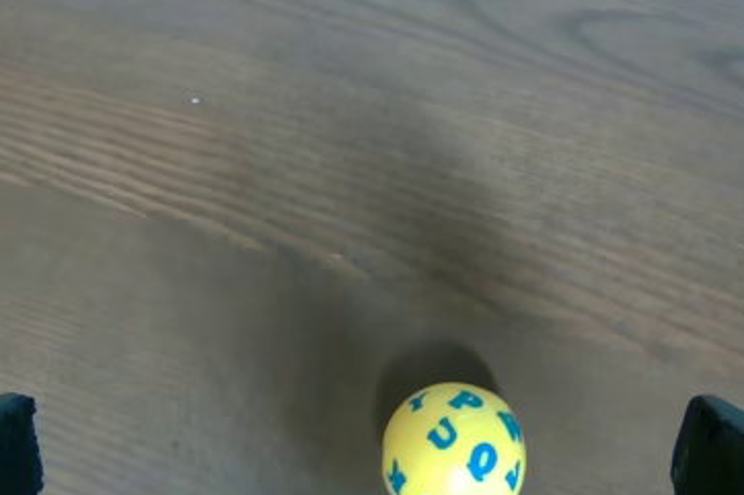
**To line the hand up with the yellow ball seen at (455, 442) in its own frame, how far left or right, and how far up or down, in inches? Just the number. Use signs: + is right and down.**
+2, +6

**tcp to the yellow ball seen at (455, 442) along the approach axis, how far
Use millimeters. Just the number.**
136

